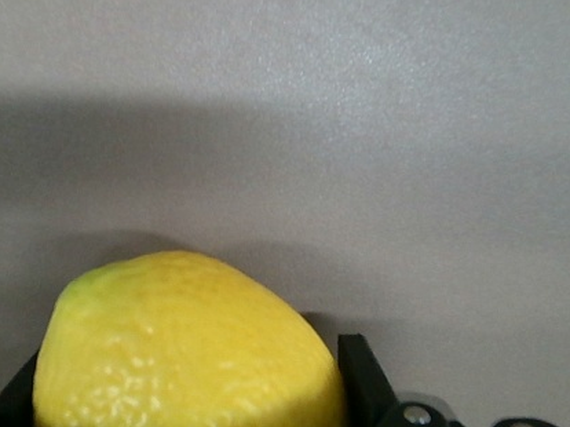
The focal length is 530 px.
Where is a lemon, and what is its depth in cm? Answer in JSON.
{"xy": [179, 373], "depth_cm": 10.8}
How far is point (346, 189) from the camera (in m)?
0.160
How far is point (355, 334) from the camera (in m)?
0.150
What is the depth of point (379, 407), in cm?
11.6
